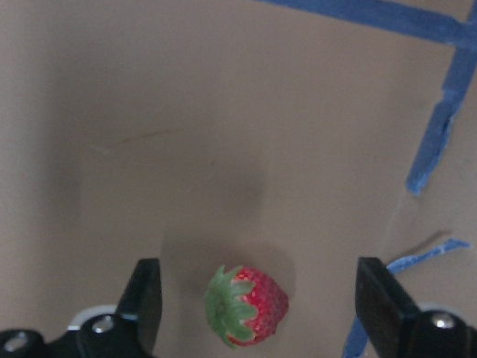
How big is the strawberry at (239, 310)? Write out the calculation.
Physical span: about 3.0 cm
Endpoints: (223, 340), (262, 272)
Span in the image = sqrt((262 - 223)^2 + (340 - 272)^2) = 78 px
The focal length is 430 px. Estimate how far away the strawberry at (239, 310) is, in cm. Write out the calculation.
Depth = focal length * physical span / span in the image = 430 * 3.0 / 78 = 16.5 cm
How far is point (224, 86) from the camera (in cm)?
16.2
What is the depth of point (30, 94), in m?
0.17
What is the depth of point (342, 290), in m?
0.19
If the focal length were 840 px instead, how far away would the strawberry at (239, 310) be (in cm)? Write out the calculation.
Depth = focal length * physical span / span in the image = 840 * 3.0 / 78 = 32.3 cm
